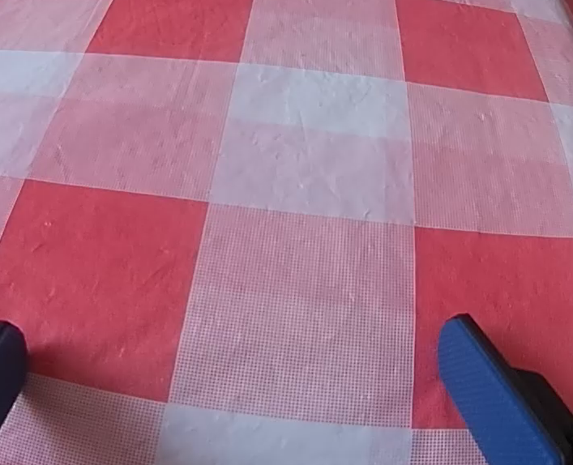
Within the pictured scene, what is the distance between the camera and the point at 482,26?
15.8 centimetres

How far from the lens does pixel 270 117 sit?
130 mm

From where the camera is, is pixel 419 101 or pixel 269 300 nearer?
pixel 269 300

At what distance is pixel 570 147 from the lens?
133 millimetres

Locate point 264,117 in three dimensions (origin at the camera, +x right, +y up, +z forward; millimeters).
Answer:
(-6, 30, 130)

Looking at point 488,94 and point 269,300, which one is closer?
point 269,300

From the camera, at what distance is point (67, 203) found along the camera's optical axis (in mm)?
113

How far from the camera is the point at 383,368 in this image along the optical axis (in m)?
0.10

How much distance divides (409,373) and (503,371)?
0.02m

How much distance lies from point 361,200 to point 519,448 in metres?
0.07

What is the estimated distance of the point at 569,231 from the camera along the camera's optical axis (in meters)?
0.12

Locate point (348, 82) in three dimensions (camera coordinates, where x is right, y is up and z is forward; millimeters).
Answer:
(18, 43, 138)

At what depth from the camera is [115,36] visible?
0.465 feet

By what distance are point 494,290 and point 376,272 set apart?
0.03 metres

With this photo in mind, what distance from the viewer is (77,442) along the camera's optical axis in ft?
0.29

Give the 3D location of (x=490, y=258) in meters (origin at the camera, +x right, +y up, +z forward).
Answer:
(0.050, -0.007, 0.114)

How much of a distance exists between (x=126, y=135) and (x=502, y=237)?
0.10 m

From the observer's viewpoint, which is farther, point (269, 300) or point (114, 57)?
point (114, 57)

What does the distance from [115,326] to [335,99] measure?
3.28 inches

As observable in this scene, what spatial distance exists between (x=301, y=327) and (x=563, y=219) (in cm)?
7.7

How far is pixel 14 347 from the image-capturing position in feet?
0.28
